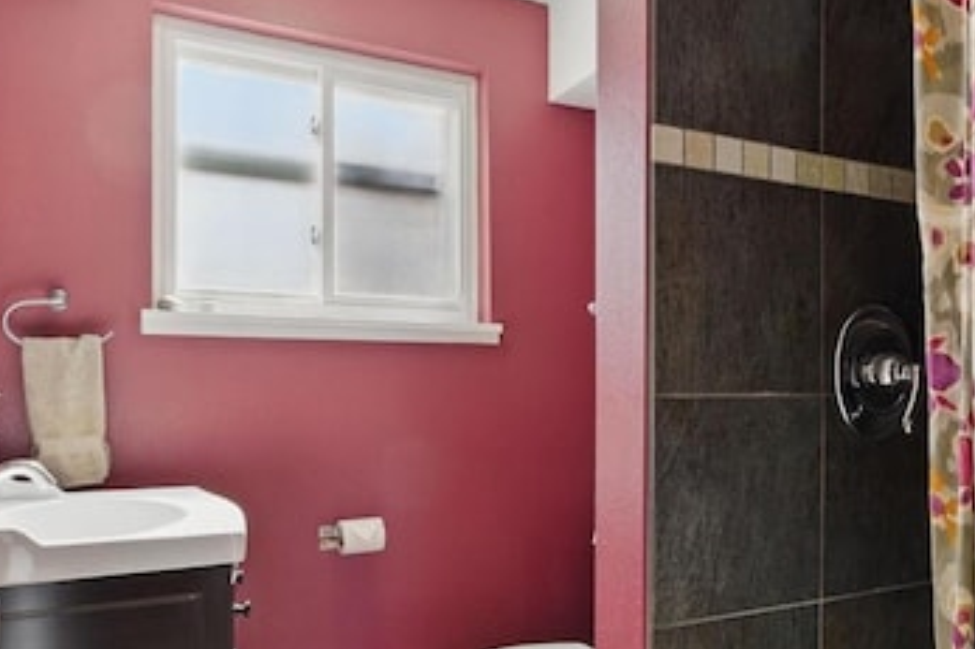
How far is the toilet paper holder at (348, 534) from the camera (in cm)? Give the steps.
Edges: (318, 540), (386, 534)
Real span ≈ 18.5 cm
Apparent span = √((386 − 318)² + (540 − 534)²) = 68 px
Focal length ≈ 820 px
Depth = focal length × real span ÷ apparent span = 820 × 18.5 ÷ 68 = 223.1 cm
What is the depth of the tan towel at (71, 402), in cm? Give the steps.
Edges: (63, 336), (69, 488)
Real span ≈ 35.1 cm
Apparent span = √((69 − 63)² + (488 − 336)²) = 152 px
Depth = focal length × real span ÷ apparent span = 820 × 35.1 ÷ 152 = 189.4 cm
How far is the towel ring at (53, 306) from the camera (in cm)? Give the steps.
Edges: (3, 336), (112, 330)
Real span ≈ 25.3 cm
Apparent span = √((112 − 3)² + (336 − 330)²) = 109 px
Depth = focal length × real span ÷ apparent span = 820 × 25.3 ÷ 109 = 190.3 cm
